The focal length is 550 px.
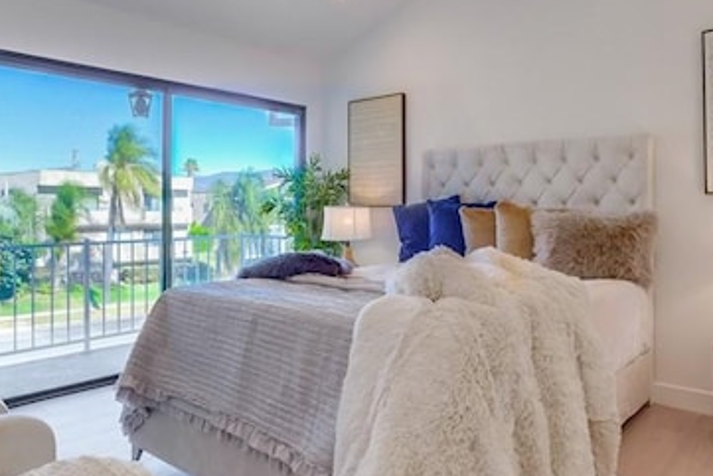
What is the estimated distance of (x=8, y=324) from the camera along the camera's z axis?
440cm

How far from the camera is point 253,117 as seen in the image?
496 cm

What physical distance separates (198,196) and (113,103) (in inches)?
36.5

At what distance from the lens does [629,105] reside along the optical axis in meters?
3.14

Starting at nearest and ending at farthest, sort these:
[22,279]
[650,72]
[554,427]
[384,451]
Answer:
[384,451]
[554,427]
[650,72]
[22,279]

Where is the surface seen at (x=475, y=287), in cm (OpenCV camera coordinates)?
(39, 15, 172)

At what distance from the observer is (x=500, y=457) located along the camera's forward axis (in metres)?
1.47

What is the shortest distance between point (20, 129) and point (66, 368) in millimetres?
1768

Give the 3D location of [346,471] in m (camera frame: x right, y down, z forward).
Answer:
(-0.01, 0.63, 1.53)

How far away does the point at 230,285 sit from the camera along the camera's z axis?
2.59 metres

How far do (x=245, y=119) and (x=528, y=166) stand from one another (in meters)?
2.57

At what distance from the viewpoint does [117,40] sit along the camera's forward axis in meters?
3.97

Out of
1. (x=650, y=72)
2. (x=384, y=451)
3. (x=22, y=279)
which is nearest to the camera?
(x=384, y=451)

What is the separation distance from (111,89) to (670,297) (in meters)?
4.03

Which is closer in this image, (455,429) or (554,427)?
(455,429)

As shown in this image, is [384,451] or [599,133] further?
[599,133]

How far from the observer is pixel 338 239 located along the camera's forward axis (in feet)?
14.8

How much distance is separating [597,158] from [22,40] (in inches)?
143

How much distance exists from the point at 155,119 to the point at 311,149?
1.40 metres

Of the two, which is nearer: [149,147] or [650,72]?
[650,72]

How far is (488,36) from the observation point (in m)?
3.85

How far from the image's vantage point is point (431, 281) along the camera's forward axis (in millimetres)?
1725

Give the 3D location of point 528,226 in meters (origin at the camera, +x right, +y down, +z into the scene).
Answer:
(1.07, -0.08, 3.25)
